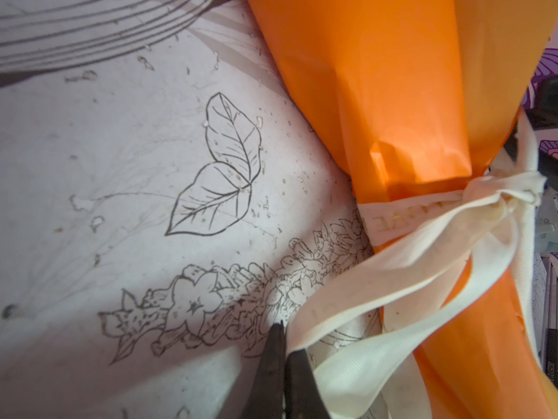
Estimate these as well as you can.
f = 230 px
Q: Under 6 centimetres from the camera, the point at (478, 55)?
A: no
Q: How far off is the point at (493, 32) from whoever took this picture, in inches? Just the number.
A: 3.7
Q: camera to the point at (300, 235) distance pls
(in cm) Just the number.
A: 12.0
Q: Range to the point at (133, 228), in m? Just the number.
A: 0.080
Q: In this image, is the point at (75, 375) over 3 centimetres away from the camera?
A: yes
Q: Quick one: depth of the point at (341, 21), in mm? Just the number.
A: 91
